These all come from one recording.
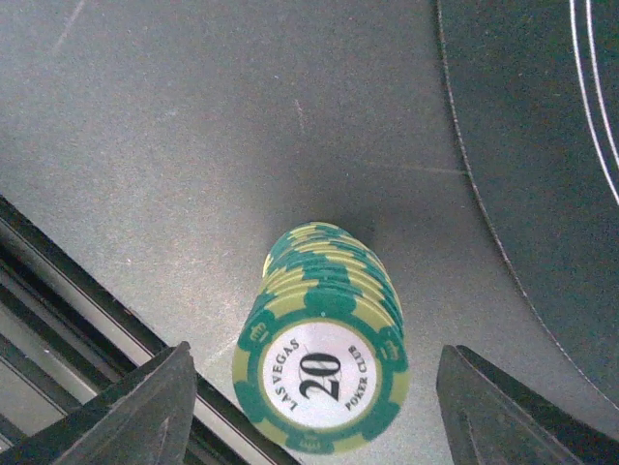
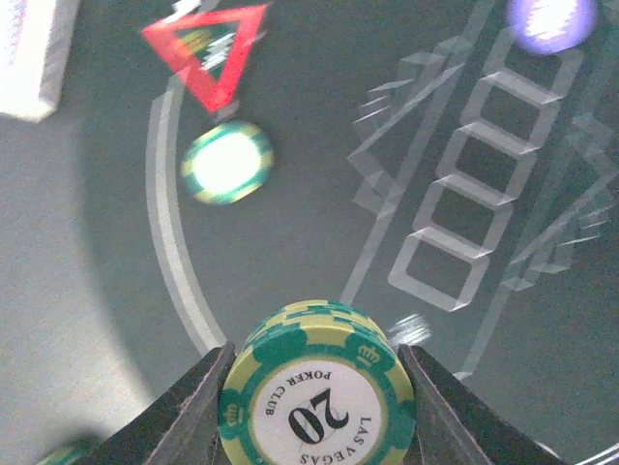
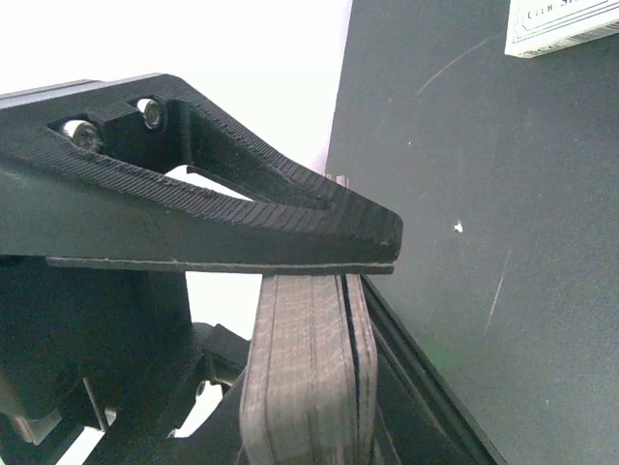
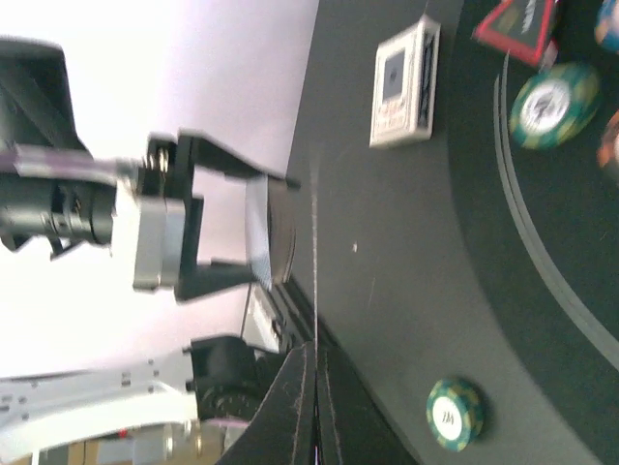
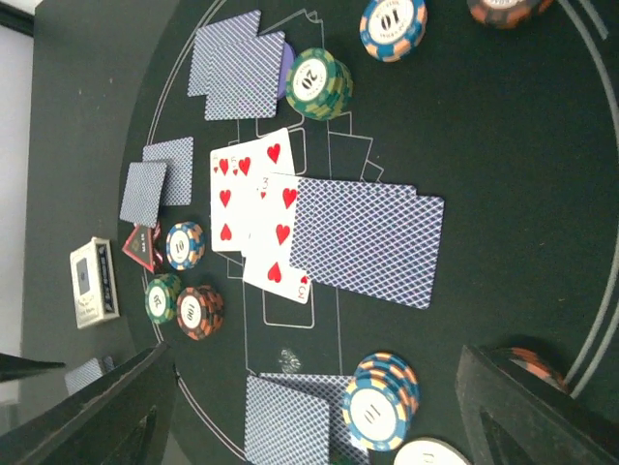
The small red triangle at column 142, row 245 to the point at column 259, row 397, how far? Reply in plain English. Roughly 190 mm.
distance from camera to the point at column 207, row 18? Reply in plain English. It's roughly 336 mm from the lens.
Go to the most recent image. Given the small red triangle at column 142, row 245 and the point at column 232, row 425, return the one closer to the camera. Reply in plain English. Should be the point at column 232, row 425.
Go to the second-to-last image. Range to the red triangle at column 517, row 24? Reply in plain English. Roughly 227 mm from the viewpoint.
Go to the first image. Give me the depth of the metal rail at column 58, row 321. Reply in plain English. Close to 161 mm.
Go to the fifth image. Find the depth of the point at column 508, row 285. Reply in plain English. Looks like 186 mm.
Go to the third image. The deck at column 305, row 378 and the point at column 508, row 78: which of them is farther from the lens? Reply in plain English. The point at column 508, row 78 is further away.
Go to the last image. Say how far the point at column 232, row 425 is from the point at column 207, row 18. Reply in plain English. I get 349 mm.
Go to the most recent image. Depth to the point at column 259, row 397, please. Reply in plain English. Estimated at 279 mm.
